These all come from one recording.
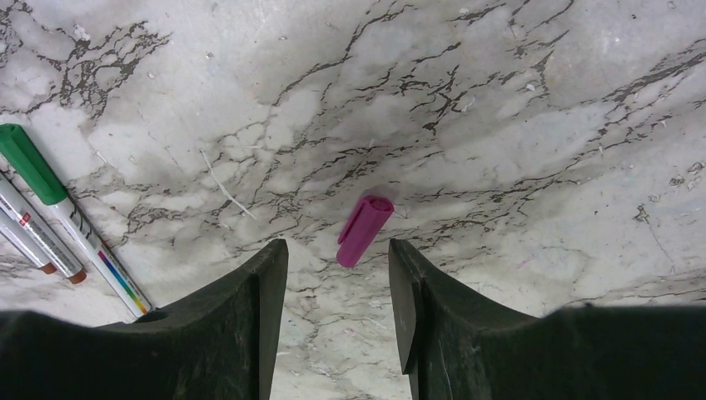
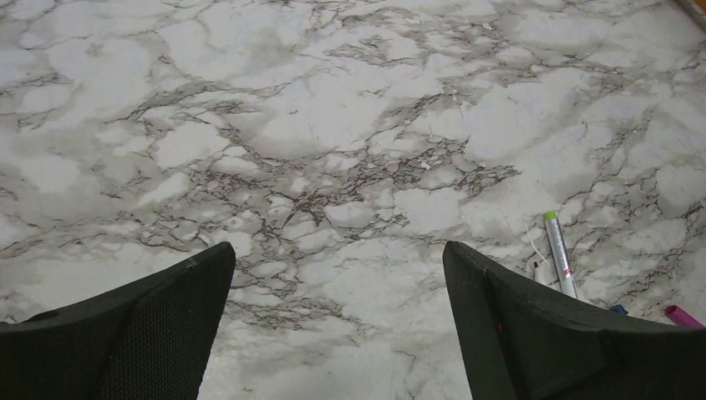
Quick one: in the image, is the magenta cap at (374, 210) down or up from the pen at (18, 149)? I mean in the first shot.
Down.
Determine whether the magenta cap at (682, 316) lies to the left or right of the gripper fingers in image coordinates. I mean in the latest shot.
Right.
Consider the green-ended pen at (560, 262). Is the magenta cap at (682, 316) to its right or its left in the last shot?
Right.
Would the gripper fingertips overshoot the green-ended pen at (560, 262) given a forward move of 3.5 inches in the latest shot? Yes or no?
Yes.
